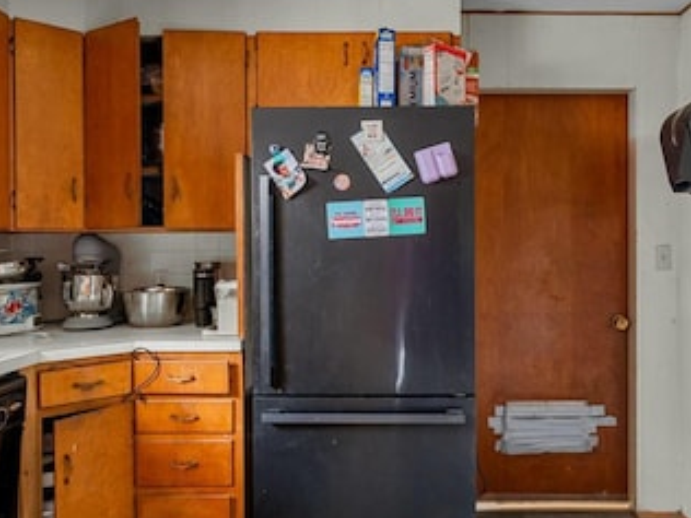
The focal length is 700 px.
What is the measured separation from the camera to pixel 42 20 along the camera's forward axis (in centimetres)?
291

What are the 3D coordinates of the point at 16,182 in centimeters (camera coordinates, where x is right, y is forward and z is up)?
(-123, 277, 29)

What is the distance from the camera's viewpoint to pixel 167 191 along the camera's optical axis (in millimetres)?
2891

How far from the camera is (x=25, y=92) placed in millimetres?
2768

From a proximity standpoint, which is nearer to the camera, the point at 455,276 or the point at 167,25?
the point at 455,276

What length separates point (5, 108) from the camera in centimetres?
271

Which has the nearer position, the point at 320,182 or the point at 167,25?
the point at 320,182

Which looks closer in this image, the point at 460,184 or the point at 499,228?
the point at 460,184

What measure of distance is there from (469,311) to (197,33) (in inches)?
61.8

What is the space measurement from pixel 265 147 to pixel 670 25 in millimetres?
2004

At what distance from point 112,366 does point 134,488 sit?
0.46 m

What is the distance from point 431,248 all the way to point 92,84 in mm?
1569

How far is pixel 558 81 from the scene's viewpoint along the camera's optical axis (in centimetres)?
314

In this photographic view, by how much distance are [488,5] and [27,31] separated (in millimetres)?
1885

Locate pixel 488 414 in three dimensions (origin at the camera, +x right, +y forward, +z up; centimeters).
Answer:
(70, 335, -75)

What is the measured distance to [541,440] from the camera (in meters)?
3.29

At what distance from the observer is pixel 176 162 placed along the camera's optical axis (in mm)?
2888

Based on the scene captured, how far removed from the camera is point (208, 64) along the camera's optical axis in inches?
113

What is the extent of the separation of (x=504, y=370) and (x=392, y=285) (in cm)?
118

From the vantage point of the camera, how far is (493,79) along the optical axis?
3.16 meters

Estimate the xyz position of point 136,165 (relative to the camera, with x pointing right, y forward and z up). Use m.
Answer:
(-0.82, 2.88, 0.38)
